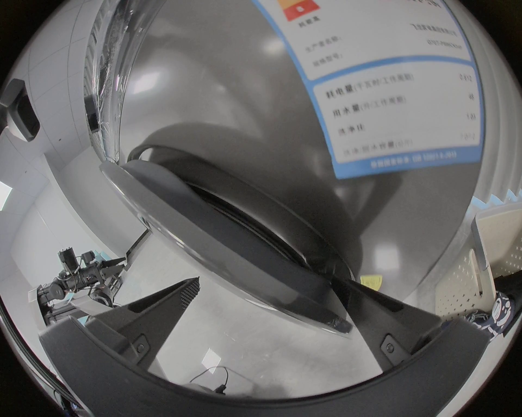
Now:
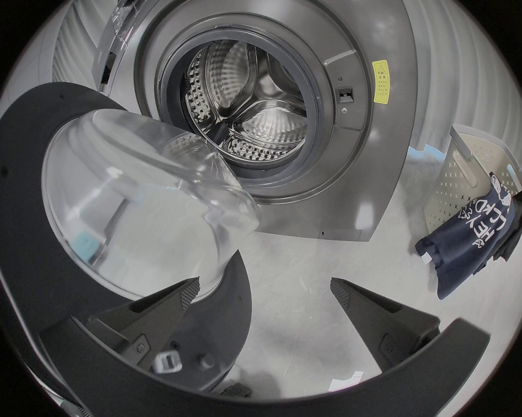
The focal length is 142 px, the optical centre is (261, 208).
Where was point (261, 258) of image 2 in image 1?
[269, 325]
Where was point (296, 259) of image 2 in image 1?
[301, 333]
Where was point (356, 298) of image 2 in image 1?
on the gripper
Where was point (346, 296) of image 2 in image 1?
on the gripper
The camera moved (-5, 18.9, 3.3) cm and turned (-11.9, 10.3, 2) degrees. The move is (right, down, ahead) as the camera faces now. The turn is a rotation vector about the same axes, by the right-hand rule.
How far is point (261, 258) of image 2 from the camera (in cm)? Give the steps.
In image 1: (269, 325)
Lens distortion: too large to triangulate
Depth ≈ 56.6 cm
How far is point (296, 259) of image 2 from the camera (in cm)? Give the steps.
In image 1: (301, 333)
Lens distortion: too large to triangulate
Depth ≈ 50.5 cm
